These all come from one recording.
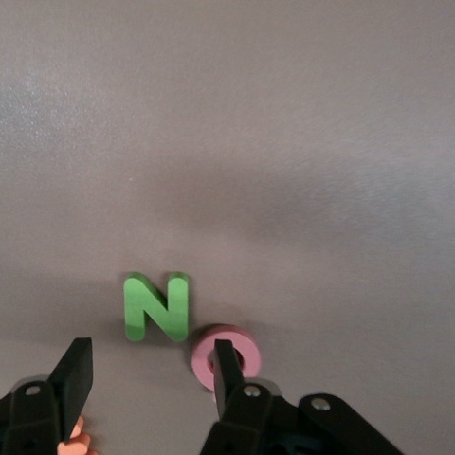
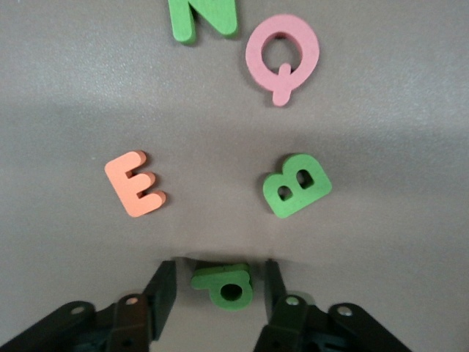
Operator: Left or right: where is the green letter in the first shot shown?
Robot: left
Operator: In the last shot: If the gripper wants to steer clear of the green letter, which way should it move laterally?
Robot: left
